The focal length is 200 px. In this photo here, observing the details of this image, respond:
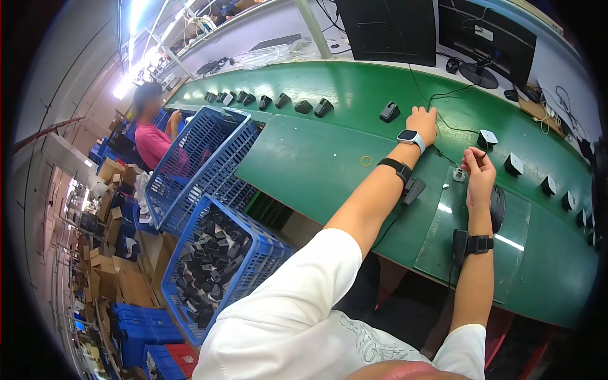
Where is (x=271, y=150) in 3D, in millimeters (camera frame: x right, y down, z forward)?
(-140, -127, 680)

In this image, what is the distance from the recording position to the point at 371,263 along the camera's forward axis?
638mm

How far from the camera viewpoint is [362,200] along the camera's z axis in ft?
1.06

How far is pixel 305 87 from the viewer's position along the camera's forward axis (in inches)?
31.11

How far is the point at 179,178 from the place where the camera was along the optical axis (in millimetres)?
1093

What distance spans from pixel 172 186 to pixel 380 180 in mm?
1269

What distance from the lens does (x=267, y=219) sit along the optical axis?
120.0 cm

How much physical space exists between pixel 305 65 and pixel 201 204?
0.93 m

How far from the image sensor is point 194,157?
1095mm

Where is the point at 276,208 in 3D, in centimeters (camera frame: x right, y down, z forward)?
(-21.4, 14.2, 122.7)

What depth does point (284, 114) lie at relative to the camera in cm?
74.6

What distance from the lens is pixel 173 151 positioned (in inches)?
37.40

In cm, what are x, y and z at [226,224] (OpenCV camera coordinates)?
(-33.6, 15.4, 72.3)

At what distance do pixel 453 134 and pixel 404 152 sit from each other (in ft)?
0.80

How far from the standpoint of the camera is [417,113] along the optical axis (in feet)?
1.43

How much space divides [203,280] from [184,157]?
774 millimetres

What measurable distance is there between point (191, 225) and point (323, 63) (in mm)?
1034

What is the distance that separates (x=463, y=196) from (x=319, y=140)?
46.4cm
